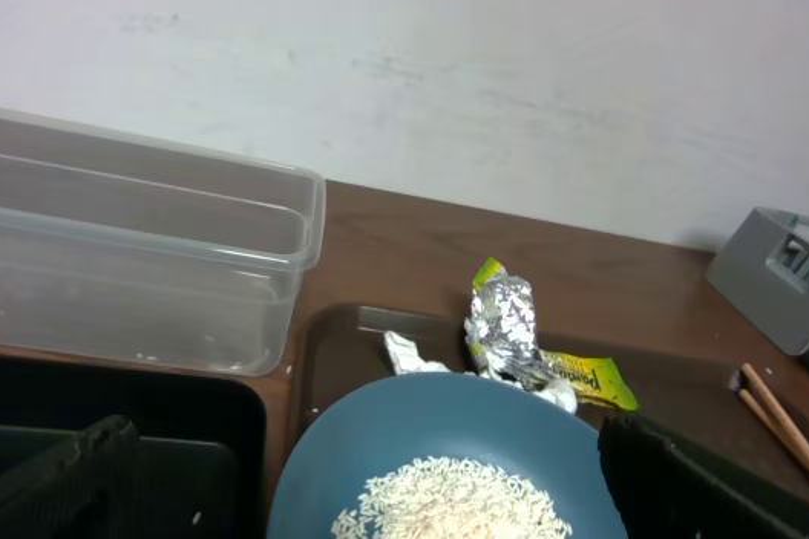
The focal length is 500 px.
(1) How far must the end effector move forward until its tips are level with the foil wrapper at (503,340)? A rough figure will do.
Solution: 9 inches.
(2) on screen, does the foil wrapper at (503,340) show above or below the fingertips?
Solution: Above.
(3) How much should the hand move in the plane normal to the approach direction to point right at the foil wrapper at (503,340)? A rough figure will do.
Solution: Right by 4 inches / down by 5 inches.
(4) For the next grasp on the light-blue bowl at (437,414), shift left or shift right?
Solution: Right.
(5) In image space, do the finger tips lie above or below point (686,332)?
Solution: Below.
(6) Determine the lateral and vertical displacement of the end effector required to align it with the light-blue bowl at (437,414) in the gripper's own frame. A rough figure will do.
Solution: Right by 2 inches / down by 5 inches.
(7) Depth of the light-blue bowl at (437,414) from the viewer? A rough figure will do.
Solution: 11 inches.
